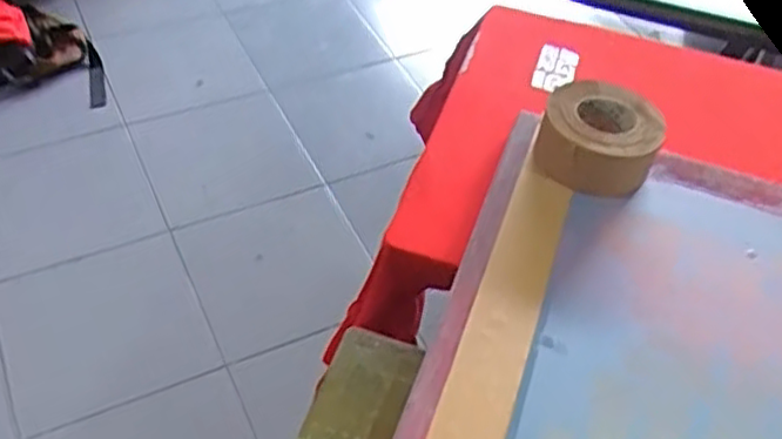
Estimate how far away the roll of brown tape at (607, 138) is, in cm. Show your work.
Endpoints: (542, 116), (659, 150)
Physical size ≈ 10.7 cm
Size in pixels = √((659 - 542)² + (150 - 116)²) = 122 px
Focal length ≈ 780 px
Depth = focal length × physical size / size in pixels = 780 × 10.7 / 122 = 68.4 cm
